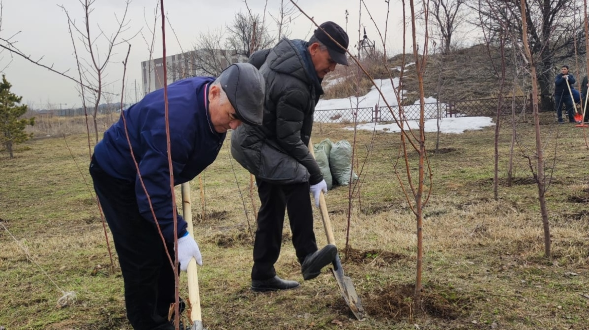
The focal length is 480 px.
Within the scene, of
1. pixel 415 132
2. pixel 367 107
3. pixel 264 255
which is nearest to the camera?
pixel 264 255

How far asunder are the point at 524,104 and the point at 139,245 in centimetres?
472

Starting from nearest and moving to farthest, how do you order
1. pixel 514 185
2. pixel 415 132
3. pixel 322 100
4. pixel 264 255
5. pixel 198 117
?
pixel 198 117
pixel 264 255
pixel 514 185
pixel 415 132
pixel 322 100

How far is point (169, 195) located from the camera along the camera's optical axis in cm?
195

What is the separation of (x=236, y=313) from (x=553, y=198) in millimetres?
3868

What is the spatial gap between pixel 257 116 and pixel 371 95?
74.5 ft

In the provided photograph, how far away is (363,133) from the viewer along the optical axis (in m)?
15.2

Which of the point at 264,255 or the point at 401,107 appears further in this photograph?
the point at 264,255

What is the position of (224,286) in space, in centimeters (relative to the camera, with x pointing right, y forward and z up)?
(-48, 335, -84)

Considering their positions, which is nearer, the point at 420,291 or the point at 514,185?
the point at 420,291

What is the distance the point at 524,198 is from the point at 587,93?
125 cm

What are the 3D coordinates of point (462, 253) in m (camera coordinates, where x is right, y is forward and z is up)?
(1.28, 3.66, -0.67)

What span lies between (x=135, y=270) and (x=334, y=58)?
1583mm

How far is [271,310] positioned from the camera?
2.90 meters

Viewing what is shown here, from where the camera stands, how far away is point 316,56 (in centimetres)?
285

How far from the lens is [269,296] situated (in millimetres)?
3109

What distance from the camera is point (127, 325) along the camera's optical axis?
9.16 feet

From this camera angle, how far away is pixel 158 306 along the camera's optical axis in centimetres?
250

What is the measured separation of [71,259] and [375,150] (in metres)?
7.91

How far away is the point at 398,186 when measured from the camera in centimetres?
688

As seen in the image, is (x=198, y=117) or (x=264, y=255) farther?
(x=264, y=255)

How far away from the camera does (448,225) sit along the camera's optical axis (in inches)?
176

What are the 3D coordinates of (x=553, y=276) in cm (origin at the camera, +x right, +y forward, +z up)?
(164, 306, -70)
